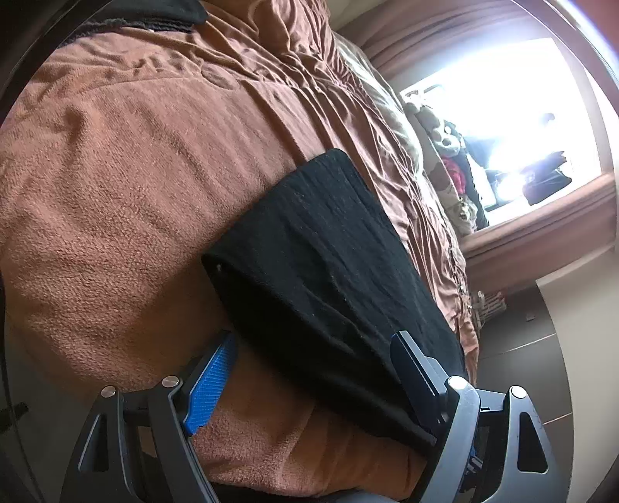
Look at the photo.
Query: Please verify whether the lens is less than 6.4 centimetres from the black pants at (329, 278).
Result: no
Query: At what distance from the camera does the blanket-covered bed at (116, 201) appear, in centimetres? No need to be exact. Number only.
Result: 9
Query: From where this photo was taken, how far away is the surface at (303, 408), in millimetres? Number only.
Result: 134
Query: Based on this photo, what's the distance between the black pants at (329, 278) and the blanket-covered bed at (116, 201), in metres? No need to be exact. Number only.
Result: 0.14
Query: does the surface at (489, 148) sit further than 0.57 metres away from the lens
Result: yes
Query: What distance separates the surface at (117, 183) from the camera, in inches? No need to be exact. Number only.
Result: 4
